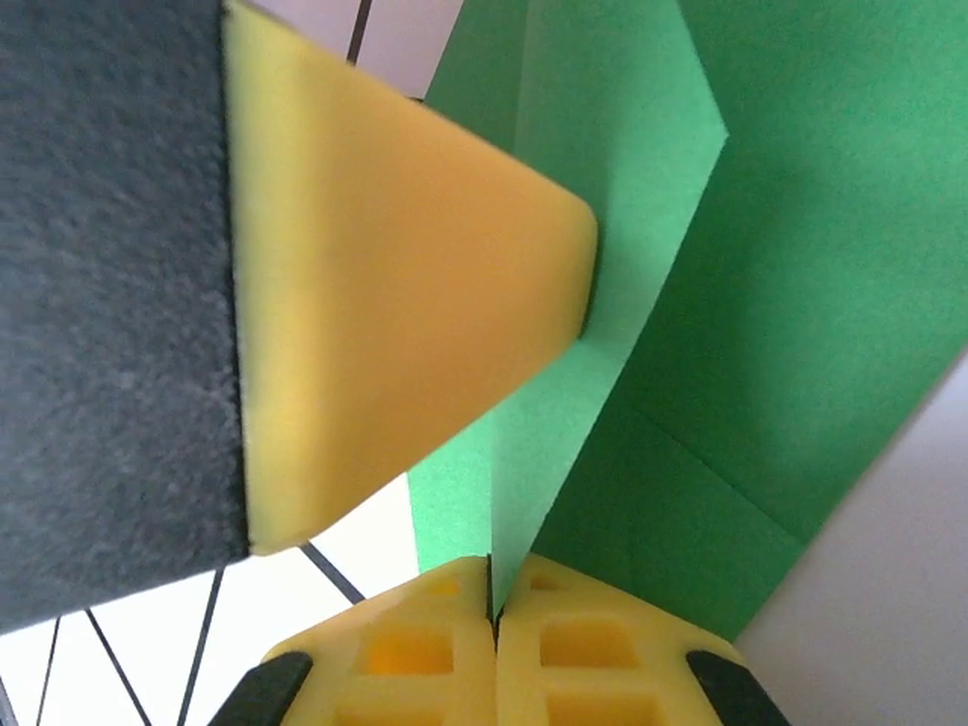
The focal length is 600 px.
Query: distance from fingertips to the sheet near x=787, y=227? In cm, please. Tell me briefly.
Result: The sheet near x=787, y=227 sits 6.7cm from the gripper's fingertips.
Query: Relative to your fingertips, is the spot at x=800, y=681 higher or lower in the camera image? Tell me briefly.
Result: The spot at x=800, y=681 is lower in the camera image.
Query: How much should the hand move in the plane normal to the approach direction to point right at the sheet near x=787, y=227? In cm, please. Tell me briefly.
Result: Move 3.7cm to the right and 5.5cm up.
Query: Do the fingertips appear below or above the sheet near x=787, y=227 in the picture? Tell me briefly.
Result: In the picture, the fingertips are below the sheet near x=787, y=227.
